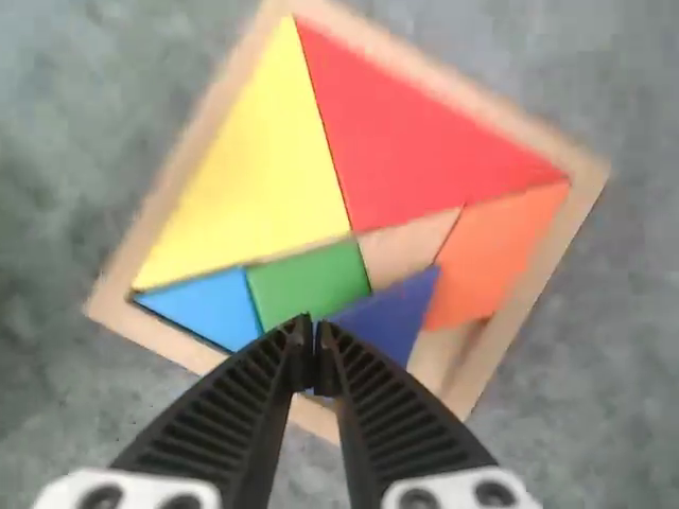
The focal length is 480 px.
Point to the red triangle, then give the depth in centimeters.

(408, 139), 15 centimeters

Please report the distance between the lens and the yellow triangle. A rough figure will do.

It's roughly 15 centimeters from the lens.

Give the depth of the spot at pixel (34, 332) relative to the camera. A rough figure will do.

Around 15 centimeters.

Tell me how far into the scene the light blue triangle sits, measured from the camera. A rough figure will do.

Somewhere near 15 centimeters.

